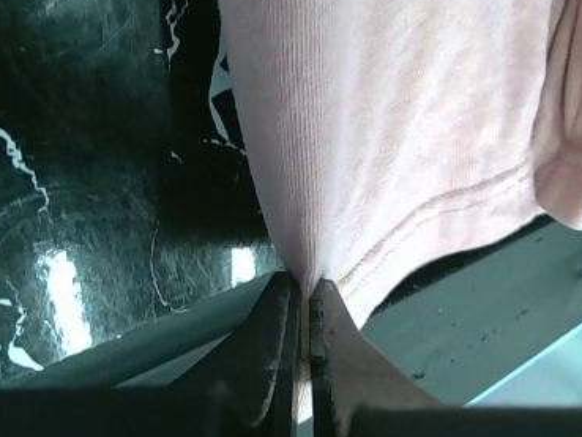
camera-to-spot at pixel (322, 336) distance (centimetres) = 10.0
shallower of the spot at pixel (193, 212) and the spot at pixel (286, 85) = spot at pixel (286, 85)
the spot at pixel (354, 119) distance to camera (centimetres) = 15.1
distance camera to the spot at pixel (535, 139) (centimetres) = 21.9
